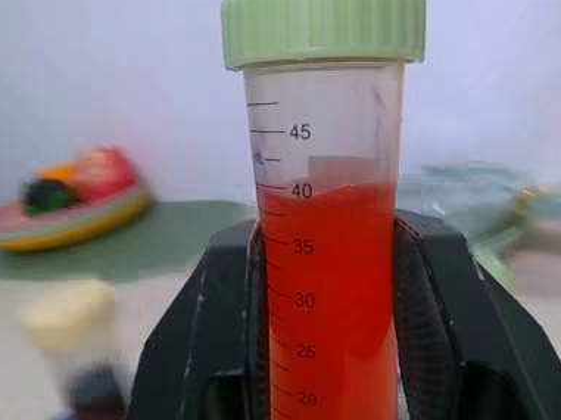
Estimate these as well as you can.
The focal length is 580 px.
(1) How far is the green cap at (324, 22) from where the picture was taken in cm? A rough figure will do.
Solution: 8
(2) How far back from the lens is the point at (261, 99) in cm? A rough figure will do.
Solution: 9
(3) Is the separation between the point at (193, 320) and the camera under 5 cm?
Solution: no
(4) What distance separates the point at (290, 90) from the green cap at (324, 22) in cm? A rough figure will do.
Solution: 1
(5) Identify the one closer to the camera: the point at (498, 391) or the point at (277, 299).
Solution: point at (498, 391)
